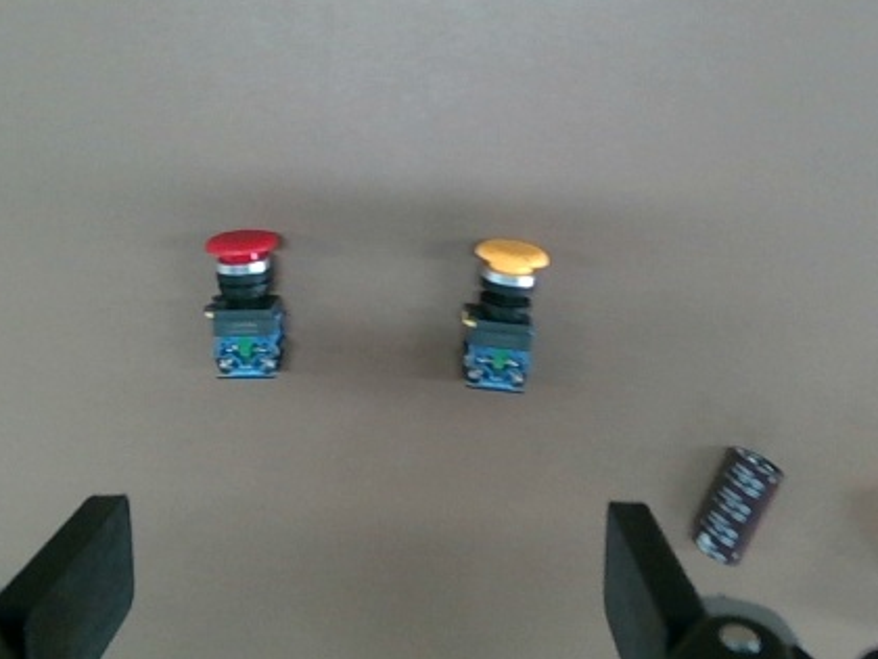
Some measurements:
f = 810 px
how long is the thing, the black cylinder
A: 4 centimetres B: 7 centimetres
B

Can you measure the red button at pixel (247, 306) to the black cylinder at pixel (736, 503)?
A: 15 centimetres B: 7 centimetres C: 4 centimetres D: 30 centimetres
D

